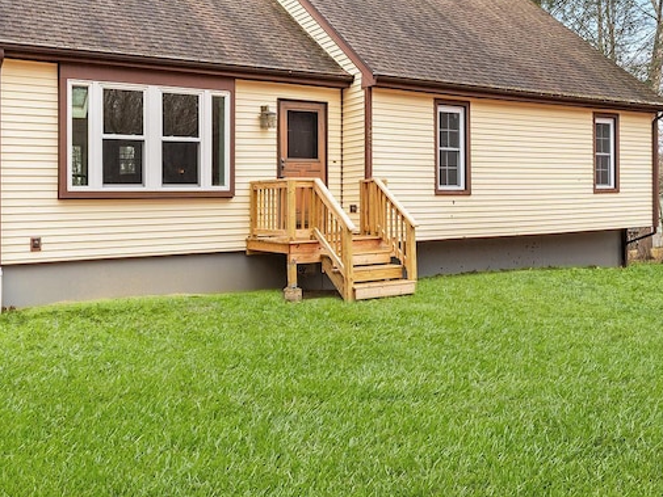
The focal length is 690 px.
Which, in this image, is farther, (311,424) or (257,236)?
(257,236)

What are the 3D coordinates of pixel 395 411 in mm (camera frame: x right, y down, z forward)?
(362, 943, 4183)

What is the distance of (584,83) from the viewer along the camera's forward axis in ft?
40.6

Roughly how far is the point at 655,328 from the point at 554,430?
337 centimetres

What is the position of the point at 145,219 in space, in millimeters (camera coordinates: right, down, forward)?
(-2274, -358, 8232)

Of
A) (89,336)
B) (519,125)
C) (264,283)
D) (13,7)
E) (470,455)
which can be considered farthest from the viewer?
(519,125)

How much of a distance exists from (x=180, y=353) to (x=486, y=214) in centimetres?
685

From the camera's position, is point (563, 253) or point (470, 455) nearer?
point (470, 455)

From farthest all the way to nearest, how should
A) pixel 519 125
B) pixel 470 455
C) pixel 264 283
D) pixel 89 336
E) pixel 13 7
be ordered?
pixel 519 125
pixel 264 283
pixel 13 7
pixel 89 336
pixel 470 455

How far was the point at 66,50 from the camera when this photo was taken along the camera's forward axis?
292 inches

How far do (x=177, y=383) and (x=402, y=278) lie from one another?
14.7ft

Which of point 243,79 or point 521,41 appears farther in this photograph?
point 521,41

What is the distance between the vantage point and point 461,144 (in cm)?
1083

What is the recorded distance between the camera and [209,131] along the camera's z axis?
8568mm

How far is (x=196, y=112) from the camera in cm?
847

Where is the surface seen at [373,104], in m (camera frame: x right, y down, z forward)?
(0.57, -2.05, 9.74)

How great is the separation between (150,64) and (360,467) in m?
6.11

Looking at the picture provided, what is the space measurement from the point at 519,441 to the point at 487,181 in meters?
7.75

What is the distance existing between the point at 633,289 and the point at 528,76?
4.01 meters

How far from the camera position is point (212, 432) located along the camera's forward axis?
3757mm

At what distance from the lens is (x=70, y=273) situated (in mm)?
7812

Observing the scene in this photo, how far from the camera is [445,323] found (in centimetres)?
678

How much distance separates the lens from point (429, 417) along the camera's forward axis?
4073 mm
